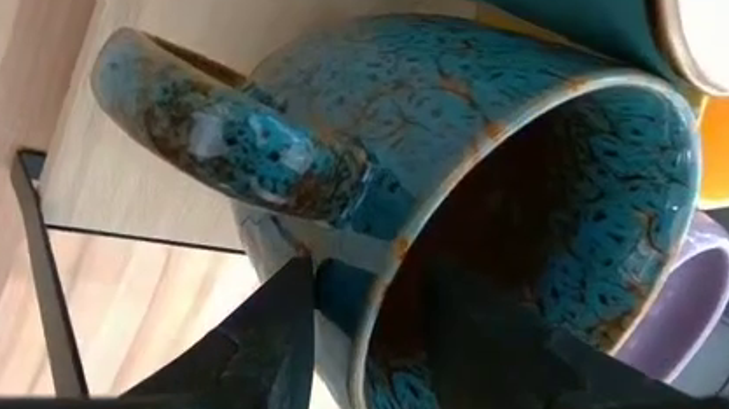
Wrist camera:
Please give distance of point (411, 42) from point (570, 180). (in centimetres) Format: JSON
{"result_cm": 6}
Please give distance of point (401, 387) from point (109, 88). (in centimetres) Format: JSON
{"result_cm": 8}
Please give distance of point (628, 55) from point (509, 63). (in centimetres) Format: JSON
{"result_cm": 3}
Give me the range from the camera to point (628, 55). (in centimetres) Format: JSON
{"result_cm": 12}
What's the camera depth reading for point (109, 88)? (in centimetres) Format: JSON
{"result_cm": 9}
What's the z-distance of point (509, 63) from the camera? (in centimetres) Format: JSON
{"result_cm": 11}
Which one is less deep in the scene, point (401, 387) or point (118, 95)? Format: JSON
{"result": "point (118, 95)"}
